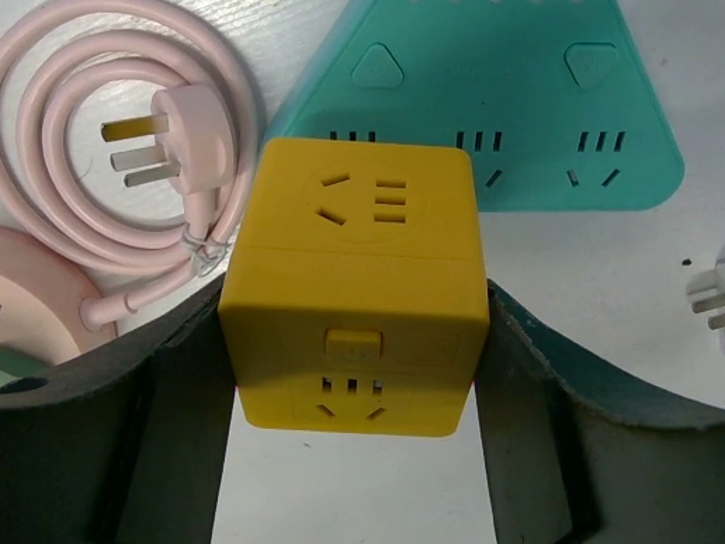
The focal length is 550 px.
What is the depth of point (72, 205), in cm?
21.7
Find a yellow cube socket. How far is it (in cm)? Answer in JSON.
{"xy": [353, 309], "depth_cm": 11.6}
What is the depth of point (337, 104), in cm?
17.3
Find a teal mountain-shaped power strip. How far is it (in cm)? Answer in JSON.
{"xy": [481, 40], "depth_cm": 16.4}
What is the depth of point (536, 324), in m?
0.107
